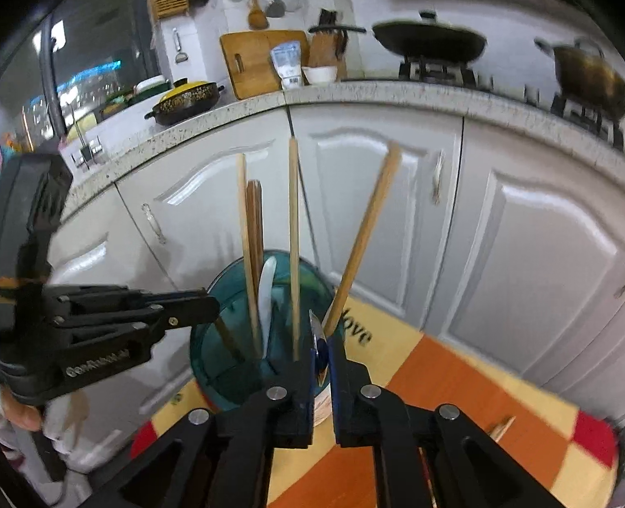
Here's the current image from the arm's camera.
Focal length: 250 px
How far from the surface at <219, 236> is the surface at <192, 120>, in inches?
12.0 inches
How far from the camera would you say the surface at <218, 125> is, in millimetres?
478 millimetres
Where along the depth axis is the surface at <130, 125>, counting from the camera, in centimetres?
70.5 centimetres
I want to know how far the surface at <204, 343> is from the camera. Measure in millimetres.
178 millimetres
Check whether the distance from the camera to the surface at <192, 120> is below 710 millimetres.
yes
